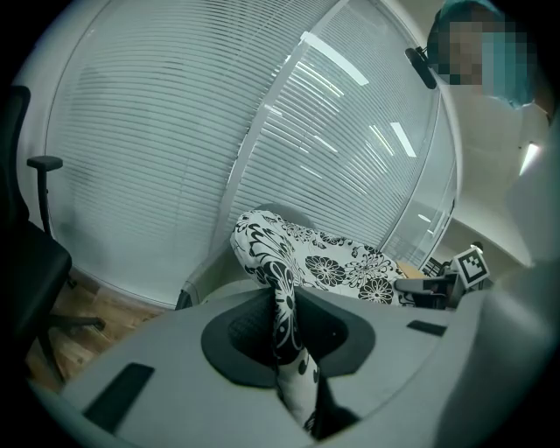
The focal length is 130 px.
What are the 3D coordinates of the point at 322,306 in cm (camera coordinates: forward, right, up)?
(6.9, 2.4, -5.0)

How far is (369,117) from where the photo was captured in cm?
41.6

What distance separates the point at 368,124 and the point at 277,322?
2.370 feet

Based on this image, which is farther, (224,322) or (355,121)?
(355,121)

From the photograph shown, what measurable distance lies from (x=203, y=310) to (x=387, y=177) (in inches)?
35.15

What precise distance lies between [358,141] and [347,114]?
0.411 ft

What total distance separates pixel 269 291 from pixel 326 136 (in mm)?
551

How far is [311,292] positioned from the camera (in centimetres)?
8.8

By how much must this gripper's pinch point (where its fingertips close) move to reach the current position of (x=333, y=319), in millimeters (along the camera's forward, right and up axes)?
(-52, 20, 1)

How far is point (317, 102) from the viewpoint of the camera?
365 millimetres

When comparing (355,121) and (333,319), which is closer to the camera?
(333,319)

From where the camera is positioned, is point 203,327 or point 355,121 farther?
point 355,121

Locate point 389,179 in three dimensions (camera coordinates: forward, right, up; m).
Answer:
(0.619, 0.629, 0.246)

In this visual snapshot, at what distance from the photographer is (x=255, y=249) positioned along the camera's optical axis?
106mm

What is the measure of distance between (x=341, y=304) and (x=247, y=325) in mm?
58

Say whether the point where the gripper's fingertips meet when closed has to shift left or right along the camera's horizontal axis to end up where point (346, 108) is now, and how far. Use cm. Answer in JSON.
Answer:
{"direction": "right", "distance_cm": 24.4}

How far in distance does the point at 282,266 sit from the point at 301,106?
1.689ft

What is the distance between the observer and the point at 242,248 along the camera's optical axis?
0.11 metres

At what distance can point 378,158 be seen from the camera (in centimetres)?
53.5

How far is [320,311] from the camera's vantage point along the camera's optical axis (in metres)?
0.07

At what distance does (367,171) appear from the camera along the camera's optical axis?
558 millimetres

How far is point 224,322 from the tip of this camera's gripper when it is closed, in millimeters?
68

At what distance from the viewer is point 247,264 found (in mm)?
105

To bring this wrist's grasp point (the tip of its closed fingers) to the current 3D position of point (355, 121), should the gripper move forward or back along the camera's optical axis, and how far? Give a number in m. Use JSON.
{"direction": "forward", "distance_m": 0.311}

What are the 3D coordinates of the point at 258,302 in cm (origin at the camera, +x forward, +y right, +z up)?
(7.6, -1.4, -5.1)
